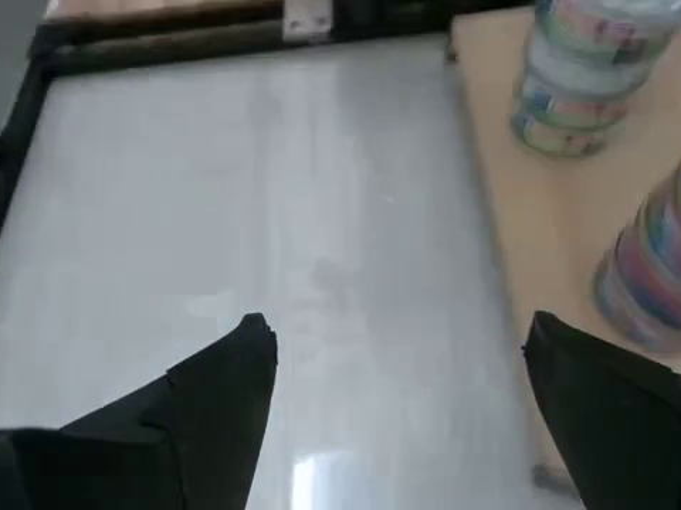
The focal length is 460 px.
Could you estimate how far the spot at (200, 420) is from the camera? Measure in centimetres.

Around 6.7 centimetres.

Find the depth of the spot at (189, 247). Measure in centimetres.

It's 40.7 centimetres away.

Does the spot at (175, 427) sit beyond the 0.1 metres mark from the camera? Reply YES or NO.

NO.

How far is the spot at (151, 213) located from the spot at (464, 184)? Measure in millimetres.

That's roughly 284 millimetres.

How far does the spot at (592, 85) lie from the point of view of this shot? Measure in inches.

About 11.0 inches.

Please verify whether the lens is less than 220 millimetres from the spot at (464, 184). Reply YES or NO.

NO.

